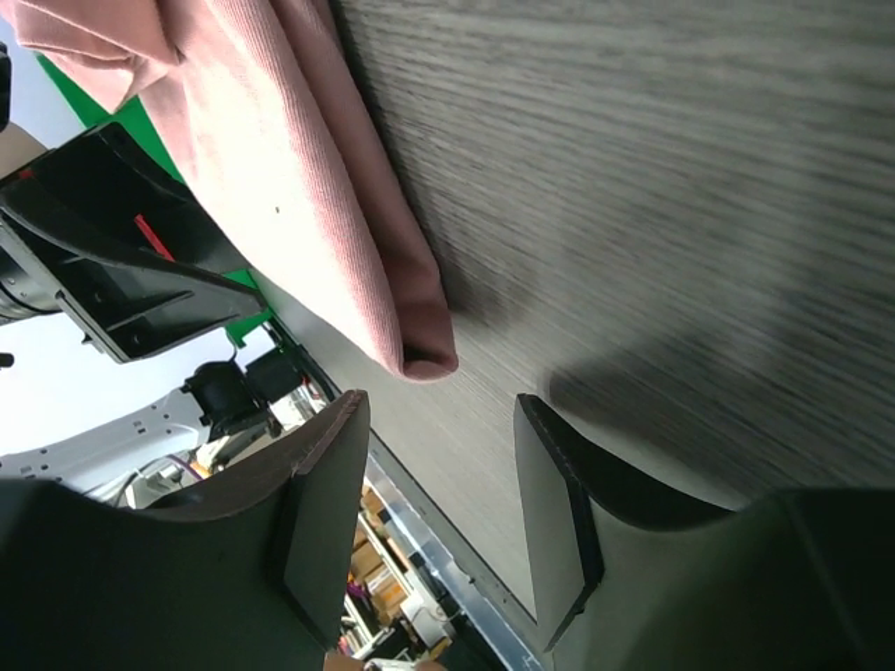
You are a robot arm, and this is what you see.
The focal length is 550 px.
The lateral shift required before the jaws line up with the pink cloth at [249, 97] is two inches left.
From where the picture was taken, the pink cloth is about five inches away.
